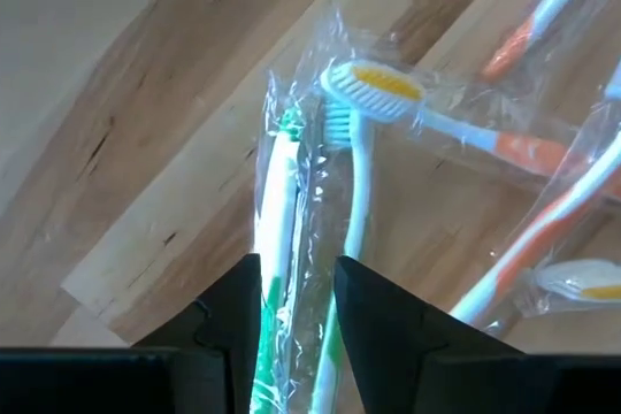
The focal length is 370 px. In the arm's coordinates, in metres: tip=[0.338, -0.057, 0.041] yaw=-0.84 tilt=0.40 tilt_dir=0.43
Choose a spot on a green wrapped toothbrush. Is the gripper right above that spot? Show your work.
Green wrapped toothbrush: pixel (276, 219)
Spot straight below the gripper: (283, 267)
Gap right in the picture: about -0.002 m
Gap up in the picture: about 0.017 m
Picture right, in the arm's axes = (cos(yaw), sin(yaw)) = (cos(-0.84), sin(-0.84)) = (0.667, -0.745)
Picture up, in the arm's axes = (-sin(yaw), cos(yaw)) = (0.745, 0.667)
Move = gap right * picture right + gap up * picture up = -0.002 * (0.667, -0.745) + 0.017 * (0.745, 0.667) = (0.011, 0.013) m
Target = tip + move = (0.338, -0.057) + (0.011, 0.013) = (0.349, -0.044) m
Distance to move = sqrt(0.011^2 + 0.013^2) = 0.017 m
Lined up (within 0.02 m)? 0.017 < 0.02, so yes
